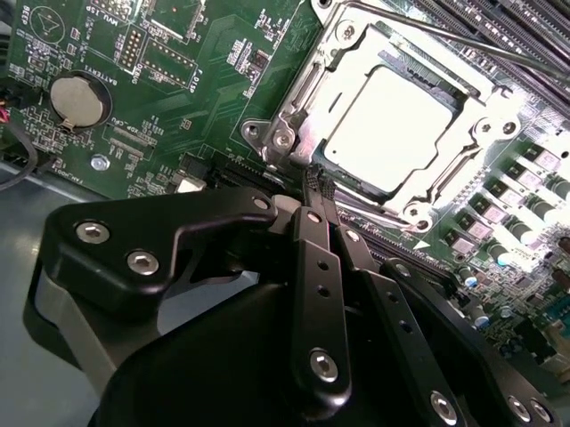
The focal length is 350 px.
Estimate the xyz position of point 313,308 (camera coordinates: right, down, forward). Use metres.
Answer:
(0.007, 0.022, 0.078)

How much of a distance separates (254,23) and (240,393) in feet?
0.401

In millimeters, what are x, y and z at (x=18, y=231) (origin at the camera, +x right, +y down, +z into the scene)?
(-124, 10, 163)

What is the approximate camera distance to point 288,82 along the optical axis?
14.0 centimetres

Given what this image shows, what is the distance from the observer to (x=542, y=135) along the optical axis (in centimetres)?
15.2

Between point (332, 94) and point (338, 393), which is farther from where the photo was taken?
point (332, 94)

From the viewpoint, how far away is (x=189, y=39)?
0.434 ft

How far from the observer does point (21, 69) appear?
0.137m

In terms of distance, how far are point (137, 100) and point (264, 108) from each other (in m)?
0.052

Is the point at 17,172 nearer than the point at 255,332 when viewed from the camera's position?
No

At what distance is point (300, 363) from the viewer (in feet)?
0.207

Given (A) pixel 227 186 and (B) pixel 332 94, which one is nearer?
(B) pixel 332 94

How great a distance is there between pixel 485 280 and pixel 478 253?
0.019 m

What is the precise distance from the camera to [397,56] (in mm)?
132

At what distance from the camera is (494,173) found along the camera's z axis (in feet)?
0.526

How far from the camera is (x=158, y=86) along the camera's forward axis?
5.55 inches

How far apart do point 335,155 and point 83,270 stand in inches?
4.16
